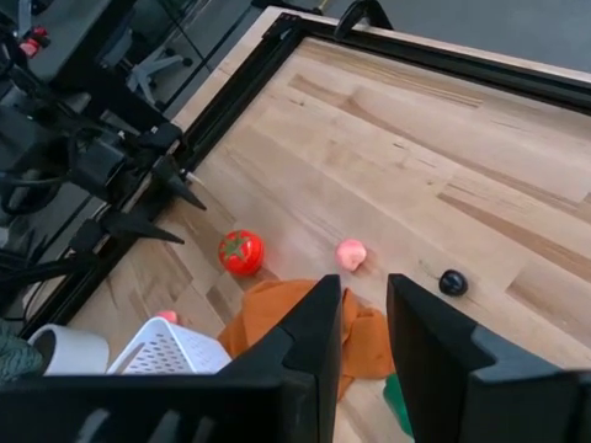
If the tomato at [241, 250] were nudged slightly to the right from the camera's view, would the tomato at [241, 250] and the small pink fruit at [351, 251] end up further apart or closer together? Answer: closer together
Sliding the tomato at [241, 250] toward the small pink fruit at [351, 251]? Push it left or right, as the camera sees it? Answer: right
